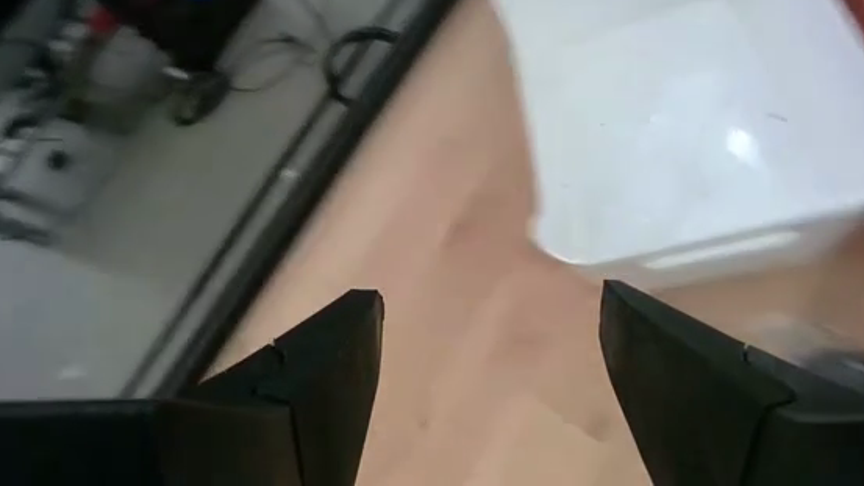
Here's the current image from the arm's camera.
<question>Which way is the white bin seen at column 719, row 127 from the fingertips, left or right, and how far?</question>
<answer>For the white bin seen at column 719, row 127: 141 mm to the right.</answer>
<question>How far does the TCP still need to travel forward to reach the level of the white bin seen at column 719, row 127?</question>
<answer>Close to 178 mm.</answer>
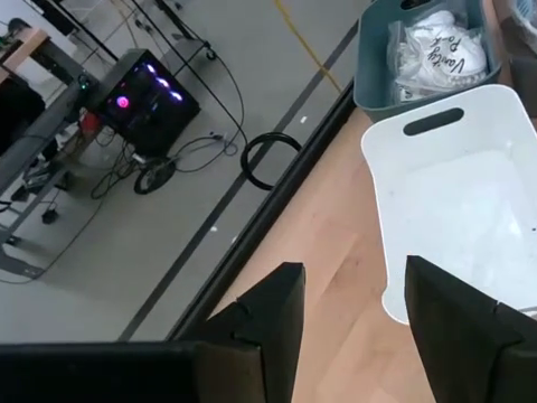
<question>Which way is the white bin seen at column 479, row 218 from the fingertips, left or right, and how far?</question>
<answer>For the white bin seen at column 479, row 218: 138 mm to the right.</answer>
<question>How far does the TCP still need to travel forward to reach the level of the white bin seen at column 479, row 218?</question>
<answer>Close to 216 mm.</answer>
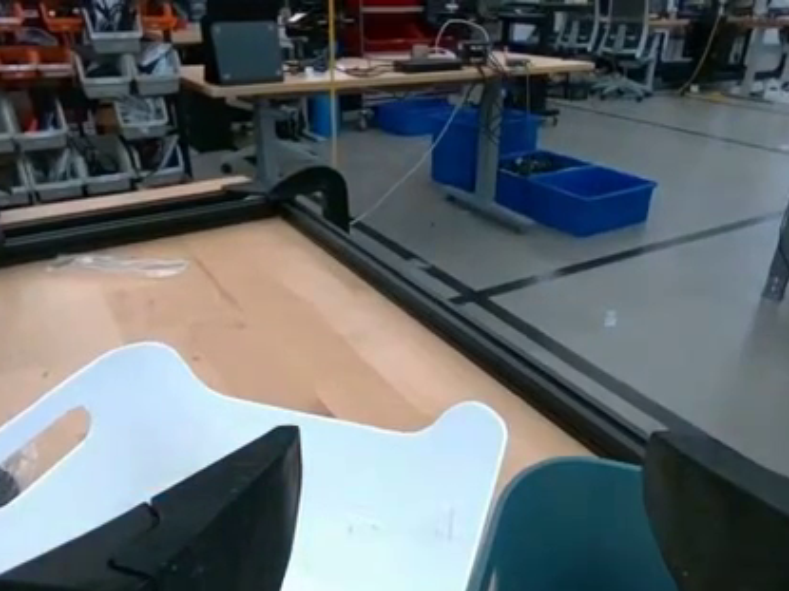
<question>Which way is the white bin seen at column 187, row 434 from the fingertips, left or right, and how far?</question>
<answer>For the white bin seen at column 187, row 434: 124 mm to the left.</answer>
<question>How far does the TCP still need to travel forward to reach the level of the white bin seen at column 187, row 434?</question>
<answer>Close to 182 mm.</answer>
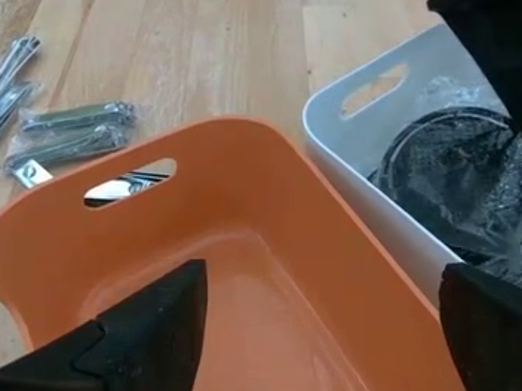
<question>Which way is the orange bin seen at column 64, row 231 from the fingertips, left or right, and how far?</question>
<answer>For the orange bin seen at column 64, row 231: 109 mm to the left.</answer>
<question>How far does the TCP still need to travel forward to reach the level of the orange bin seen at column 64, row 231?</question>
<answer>Close to 107 mm.</answer>
